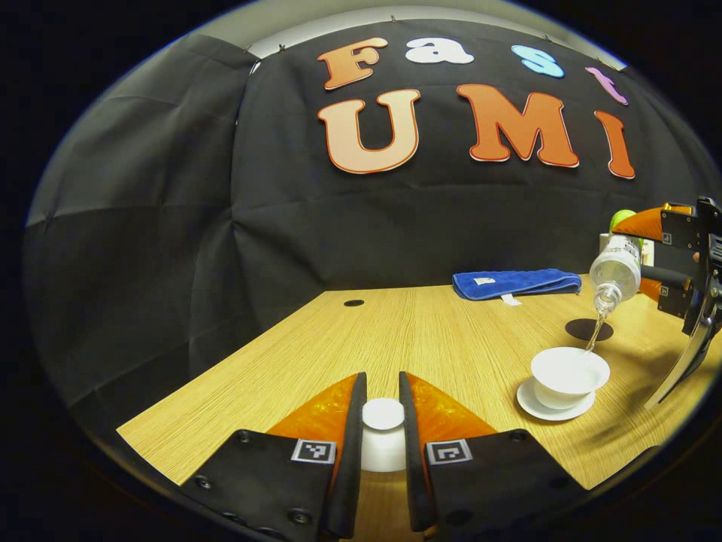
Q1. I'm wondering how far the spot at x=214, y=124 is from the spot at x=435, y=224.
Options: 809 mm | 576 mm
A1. 809 mm

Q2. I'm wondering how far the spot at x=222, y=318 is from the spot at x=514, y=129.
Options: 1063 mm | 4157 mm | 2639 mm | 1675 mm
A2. 1063 mm

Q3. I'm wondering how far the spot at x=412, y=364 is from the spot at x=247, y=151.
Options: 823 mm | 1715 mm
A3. 823 mm

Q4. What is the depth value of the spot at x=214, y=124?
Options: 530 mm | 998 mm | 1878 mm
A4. 530 mm

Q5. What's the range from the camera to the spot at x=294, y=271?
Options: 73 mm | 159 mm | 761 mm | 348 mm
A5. 761 mm

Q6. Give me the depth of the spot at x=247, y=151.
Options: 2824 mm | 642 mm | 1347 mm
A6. 642 mm

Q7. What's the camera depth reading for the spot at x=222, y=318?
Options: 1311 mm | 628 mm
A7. 628 mm

